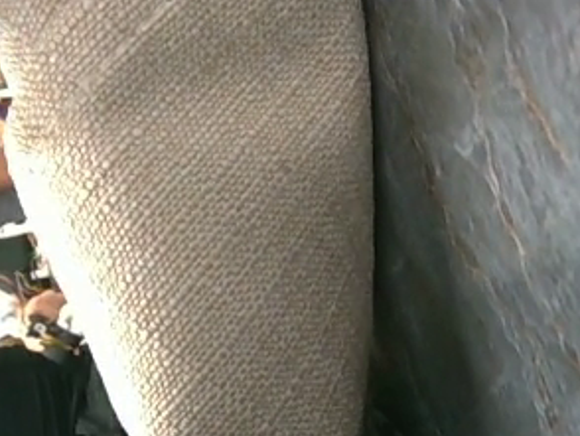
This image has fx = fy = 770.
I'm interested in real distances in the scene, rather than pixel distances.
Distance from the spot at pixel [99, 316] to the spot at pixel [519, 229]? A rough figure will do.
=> 2 in
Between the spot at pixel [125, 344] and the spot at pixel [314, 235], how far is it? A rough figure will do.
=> It comes to 1 in.
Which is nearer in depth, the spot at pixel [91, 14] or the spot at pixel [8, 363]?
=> The spot at pixel [91, 14] is closer to the camera.
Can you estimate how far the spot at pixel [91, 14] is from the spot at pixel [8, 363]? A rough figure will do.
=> Looks like 40 in.
